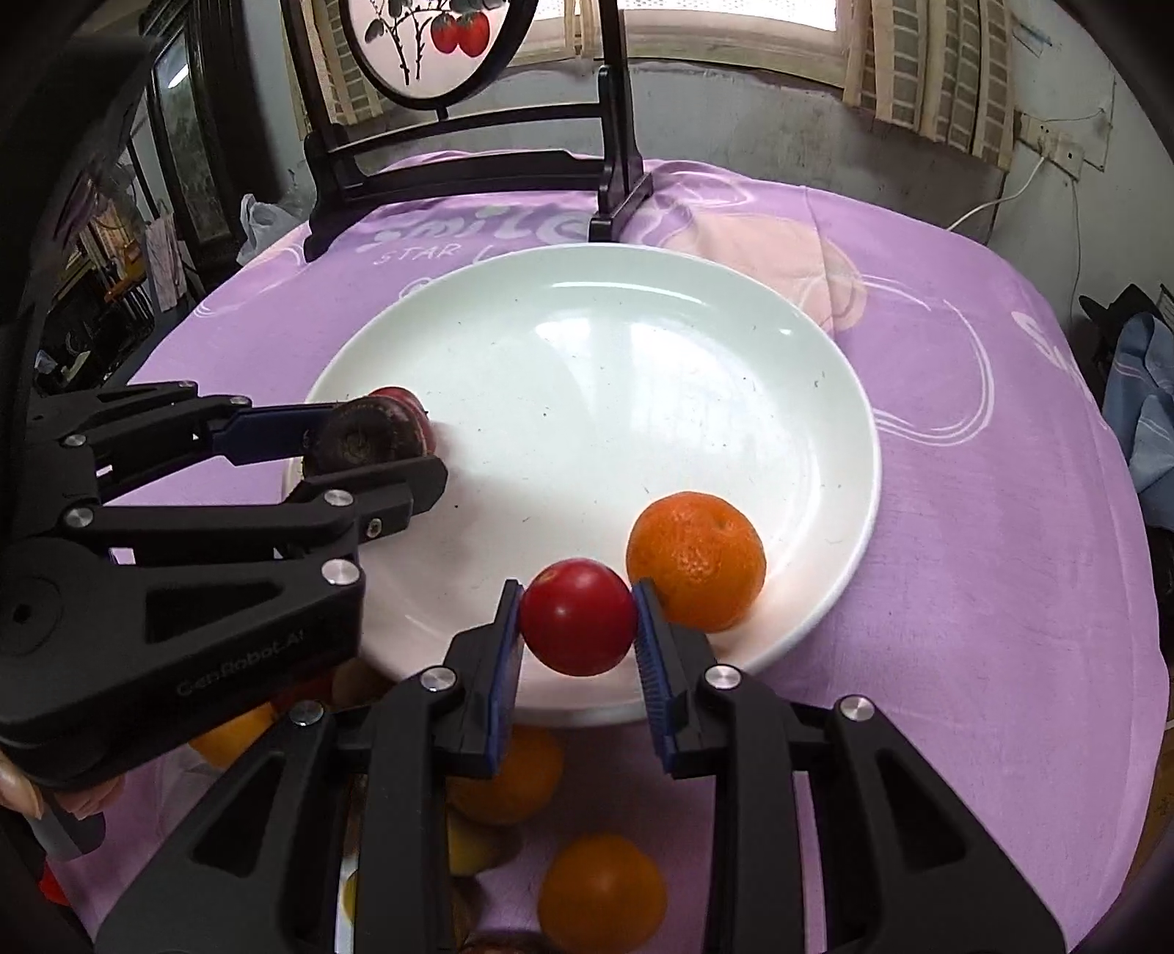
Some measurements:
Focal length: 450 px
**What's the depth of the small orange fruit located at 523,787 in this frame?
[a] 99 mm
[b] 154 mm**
[a] 99 mm

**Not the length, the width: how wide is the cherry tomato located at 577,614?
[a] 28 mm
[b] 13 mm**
[a] 28 mm

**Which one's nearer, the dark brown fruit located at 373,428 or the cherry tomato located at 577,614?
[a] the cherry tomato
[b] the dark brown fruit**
[a] the cherry tomato

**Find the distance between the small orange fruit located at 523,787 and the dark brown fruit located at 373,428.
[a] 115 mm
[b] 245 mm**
[a] 115 mm

